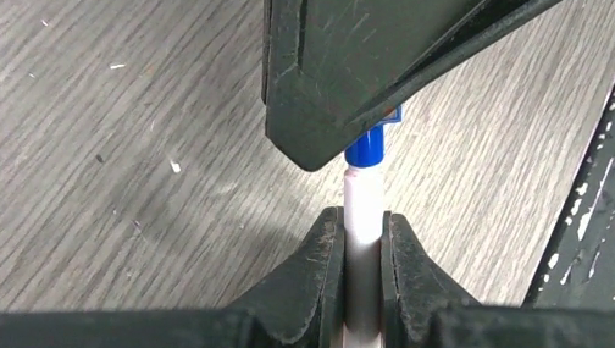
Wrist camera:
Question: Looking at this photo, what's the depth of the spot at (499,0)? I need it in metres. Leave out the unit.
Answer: 0.088

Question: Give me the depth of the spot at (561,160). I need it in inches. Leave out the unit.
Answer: 8.0

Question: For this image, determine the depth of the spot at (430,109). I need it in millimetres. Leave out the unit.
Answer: 187

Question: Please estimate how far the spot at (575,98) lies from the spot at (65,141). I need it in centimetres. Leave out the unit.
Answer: 18.9

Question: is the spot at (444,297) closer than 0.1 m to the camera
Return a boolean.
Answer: true

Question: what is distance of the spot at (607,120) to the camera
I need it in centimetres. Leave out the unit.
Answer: 21.3

